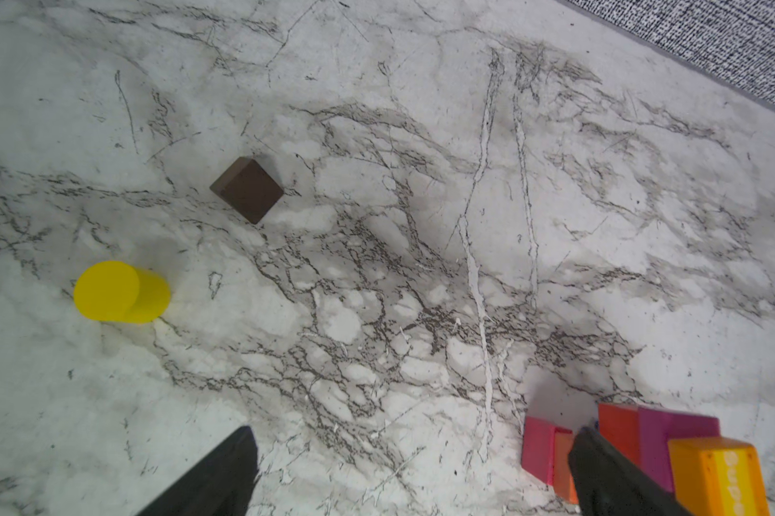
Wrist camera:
Input: From the camera's view, which way should the long orange block near column 715, row 465 not be slid if it is meant to get closer to the brown block near column 247, row 188 sideways: right or left?
Output: right
Input: Going to the brown block near column 247, row 188 after the long orange block near column 715, row 465, would the gripper head right or left?
Output: left
Input: If a depth map placed the brown block near column 247, row 188 at the distance where the long orange block near column 715, row 465 really is, would the mapped distance for the brown block near column 247, row 188 be too low or too high?
Output: too low
Input: Would the long orange block near column 715, row 465 lead if the brown block near column 247, row 188 and the long orange block near column 715, row 465 got reeled in toward the camera together?
Output: yes
